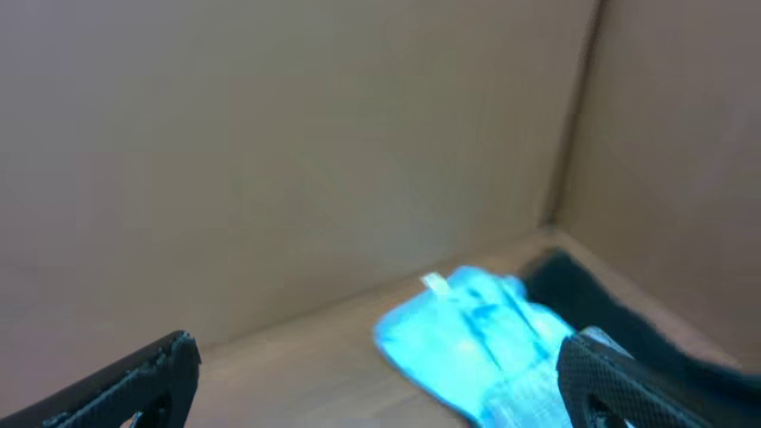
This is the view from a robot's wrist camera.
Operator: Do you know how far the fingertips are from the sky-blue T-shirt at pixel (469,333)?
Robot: Around 43.9 cm
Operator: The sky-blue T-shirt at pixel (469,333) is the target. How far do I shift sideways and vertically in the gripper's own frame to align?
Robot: Right by 11.7 cm / down by 27.9 cm
